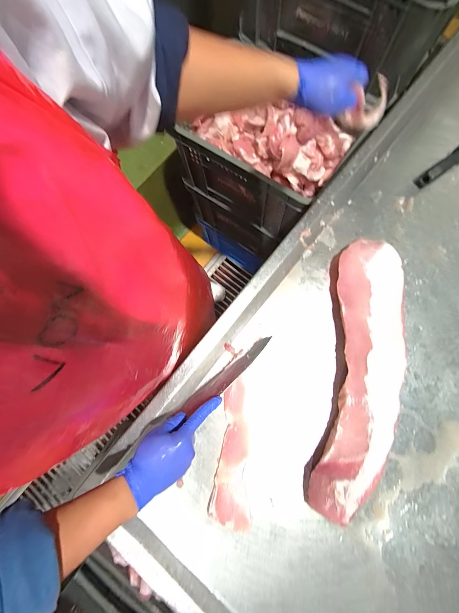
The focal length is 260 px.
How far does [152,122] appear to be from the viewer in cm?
35.0

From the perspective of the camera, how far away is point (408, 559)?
0.440 meters

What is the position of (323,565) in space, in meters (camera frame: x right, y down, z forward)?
(0.159, 0.438, 0.441)

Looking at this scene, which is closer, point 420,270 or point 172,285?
point 172,285

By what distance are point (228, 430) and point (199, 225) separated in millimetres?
1053

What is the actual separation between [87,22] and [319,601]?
78.7 centimetres

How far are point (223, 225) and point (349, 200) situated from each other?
63.0 cm

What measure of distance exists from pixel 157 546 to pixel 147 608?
0.501 m

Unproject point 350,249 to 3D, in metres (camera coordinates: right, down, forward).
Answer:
(0.241, -0.114, 0.520)

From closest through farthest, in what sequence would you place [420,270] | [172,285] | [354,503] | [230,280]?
[172,285] < [354,503] < [420,270] < [230,280]

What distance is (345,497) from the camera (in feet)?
1.351

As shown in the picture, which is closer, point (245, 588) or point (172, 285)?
point (172, 285)

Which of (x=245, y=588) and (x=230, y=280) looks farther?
(x=230, y=280)

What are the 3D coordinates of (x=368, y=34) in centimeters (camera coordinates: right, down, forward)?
(32.8, -64.3, 61.9)

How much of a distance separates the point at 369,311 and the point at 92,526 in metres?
0.519

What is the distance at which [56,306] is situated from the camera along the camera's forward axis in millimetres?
216

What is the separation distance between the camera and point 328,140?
2.312ft

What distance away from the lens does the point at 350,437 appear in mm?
438

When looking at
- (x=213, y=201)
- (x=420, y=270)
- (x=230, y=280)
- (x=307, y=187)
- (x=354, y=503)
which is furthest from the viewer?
(x=230, y=280)

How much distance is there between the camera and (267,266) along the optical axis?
1.739 feet

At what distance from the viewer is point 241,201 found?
34.37 inches

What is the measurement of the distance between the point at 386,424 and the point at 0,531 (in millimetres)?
531

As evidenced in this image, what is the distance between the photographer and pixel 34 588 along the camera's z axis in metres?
0.265
